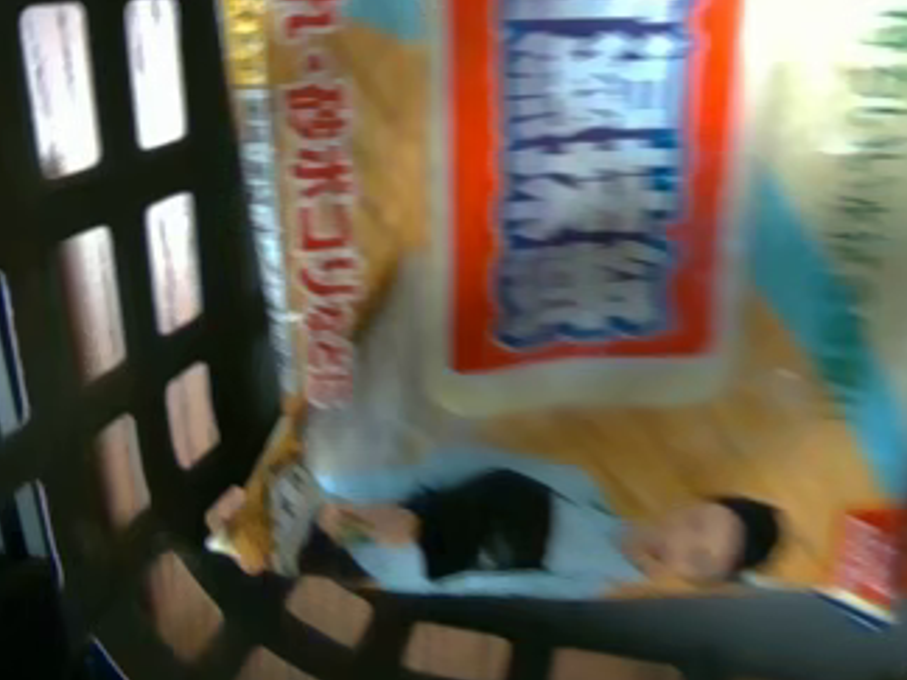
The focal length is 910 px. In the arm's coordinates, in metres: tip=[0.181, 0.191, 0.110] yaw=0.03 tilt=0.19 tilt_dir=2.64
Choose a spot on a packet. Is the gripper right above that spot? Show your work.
Packet: at (603, 71)
Spot straight below the gripper: (539, 407)
Offset right in the picture ≈ 0.008 m
Offset up in the picture ≈ 0.051 m
Picture right, in the arm's axes = (cos(yaw), sin(yaw)) = (cos(0.03), sin(0.03)) = (1.000, 0.030)
Picture up, in the arm's axes = (-sin(yaw), cos(yaw)) = (-0.030, 1.000)
Move = offset right × picture right + offset up × picture up = 0.008 × (1.000, 0.030) + 0.051 × (-0.030, 1.000) = (0.006, 0.051) m
New position = tip + move = (0.181, 0.191) + (0.006, 0.051) = (0.187, 0.242) m
Length of the move = √(0.006² + 0.051²) = 0.051 m
Lined up (within 0.02 m)? 0.051 ≥ 0.02, so no
